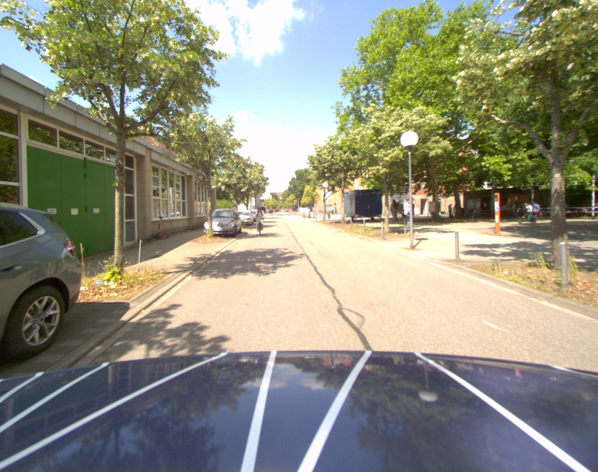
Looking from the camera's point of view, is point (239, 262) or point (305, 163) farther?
point (305, 163)

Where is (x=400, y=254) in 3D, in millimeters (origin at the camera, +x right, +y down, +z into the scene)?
(3401, 602, 10020)

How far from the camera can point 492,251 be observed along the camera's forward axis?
9.76 m

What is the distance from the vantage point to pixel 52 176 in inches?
299

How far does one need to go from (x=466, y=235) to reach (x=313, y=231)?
9023 millimetres

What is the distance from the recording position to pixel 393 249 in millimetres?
10942

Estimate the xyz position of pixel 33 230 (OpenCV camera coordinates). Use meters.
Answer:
(-3.17, -0.07, 3.05)

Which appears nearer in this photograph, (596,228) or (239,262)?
(239,262)

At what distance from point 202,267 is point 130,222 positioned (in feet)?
21.9

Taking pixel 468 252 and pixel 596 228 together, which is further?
pixel 596 228

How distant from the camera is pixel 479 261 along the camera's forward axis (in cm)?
844

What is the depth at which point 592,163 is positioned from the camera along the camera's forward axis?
22.1 meters

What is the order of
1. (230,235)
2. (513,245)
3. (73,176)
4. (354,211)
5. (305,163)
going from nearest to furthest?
(73,176) → (513,245) → (230,235) → (305,163) → (354,211)

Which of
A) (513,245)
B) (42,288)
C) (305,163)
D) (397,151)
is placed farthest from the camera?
(305,163)

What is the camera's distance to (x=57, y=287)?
309 centimetres

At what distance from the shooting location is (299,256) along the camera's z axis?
9.59 metres

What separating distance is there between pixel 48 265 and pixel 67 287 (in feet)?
1.30

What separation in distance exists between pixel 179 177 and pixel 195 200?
238 cm

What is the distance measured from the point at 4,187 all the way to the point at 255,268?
21.6 feet

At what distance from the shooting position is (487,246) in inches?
417

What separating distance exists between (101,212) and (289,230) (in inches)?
516

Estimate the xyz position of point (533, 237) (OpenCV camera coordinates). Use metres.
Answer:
(9.64, -0.03, 12.63)

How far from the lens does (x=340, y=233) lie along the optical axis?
60.9 ft
